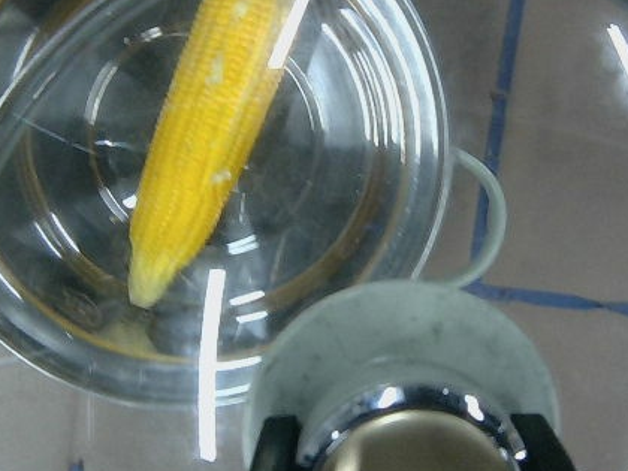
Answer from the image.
how far between the point at [524, 275] and the point at [519, 250]
(in metres) Format: JSON
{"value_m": 0.018}

Between the point at [367, 456] and the point at [524, 275], which is at greater depth? Format: JSON
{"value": "point at [524, 275]"}

The point at [222, 79] or the point at [323, 302], farther from camera? Format: JSON
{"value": "point at [222, 79]"}

How far into the scene is the point at [163, 352], counting from the camera? (in metres) Format: JSON
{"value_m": 0.346}

